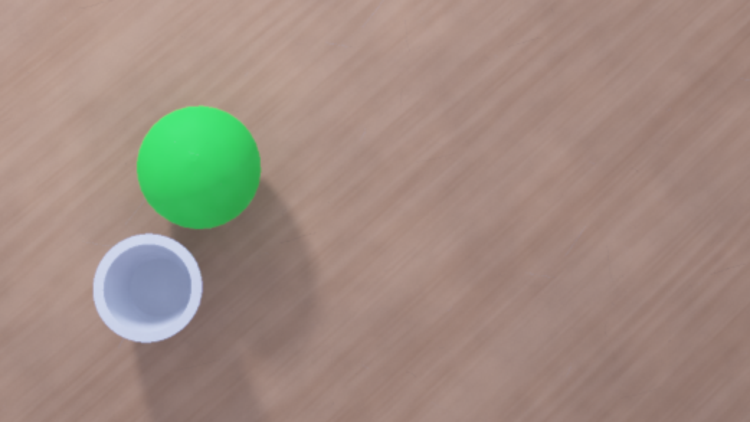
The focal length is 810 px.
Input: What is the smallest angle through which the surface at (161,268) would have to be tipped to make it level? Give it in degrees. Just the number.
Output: 0
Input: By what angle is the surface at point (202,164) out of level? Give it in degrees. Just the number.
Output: 9
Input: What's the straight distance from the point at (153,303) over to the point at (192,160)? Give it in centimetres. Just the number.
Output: 9.8
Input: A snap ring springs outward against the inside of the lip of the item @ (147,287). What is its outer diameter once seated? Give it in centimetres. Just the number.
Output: 4.5
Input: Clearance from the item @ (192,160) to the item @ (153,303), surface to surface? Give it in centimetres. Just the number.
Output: 0.9
